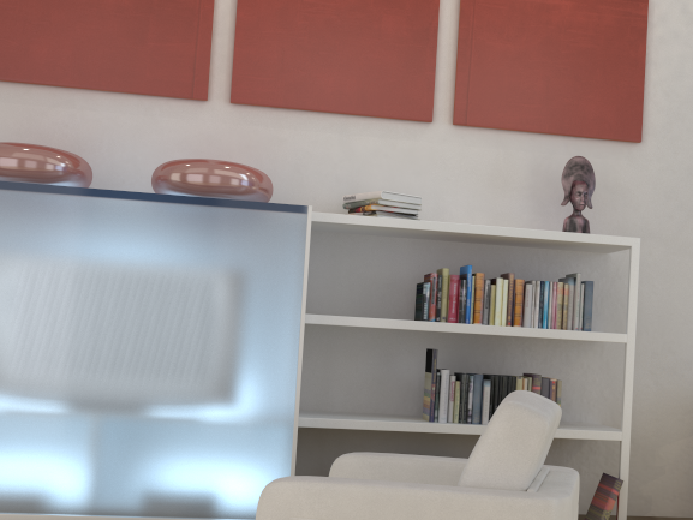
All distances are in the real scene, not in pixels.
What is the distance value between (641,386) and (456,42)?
6.62 ft

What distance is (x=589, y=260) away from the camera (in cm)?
544

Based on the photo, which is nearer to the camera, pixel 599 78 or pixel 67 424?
pixel 67 424

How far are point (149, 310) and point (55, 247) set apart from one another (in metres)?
0.46

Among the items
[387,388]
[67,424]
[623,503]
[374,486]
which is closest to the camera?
[374,486]

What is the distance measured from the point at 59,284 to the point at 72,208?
318mm

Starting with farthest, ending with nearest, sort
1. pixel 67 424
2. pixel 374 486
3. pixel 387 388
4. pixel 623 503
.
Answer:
pixel 387 388
pixel 623 503
pixel 67 424
pixel 374 486

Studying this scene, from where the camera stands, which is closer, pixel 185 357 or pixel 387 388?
pixel 185 357

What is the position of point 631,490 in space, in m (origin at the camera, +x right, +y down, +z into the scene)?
(1.47, 1.19, 5.38)

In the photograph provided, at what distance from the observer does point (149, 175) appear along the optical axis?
526 centimetres

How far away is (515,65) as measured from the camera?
5.44 meters

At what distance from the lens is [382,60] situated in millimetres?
5370

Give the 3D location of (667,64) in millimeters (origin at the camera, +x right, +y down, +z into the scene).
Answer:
(1699, -1041, 5551)

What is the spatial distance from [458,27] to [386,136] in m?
0.68

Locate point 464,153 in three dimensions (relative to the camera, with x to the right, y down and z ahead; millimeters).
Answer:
(601, -545, 5417)

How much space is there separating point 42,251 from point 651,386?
3053 millimetres

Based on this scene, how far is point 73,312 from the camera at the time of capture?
4.53 metres

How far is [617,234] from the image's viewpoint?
17.9ft

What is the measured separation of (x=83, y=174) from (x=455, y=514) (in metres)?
2.56

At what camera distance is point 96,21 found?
5.25 m

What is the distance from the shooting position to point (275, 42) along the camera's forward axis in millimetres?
5324

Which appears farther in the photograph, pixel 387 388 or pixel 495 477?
pixel 387 388

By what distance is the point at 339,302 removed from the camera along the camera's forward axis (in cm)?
531
